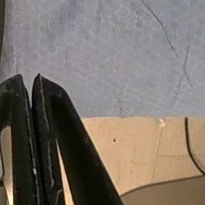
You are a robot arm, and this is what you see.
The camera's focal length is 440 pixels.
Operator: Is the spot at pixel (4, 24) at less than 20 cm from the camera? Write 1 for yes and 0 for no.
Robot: 0
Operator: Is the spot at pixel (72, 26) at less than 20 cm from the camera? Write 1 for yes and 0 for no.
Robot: 0
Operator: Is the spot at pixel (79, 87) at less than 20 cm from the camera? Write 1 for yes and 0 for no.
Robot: 0
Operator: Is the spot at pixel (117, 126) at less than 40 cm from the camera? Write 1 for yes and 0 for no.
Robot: 0
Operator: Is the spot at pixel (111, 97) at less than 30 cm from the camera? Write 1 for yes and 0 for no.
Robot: 0
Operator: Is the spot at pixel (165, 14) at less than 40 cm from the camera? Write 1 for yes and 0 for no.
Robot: 1
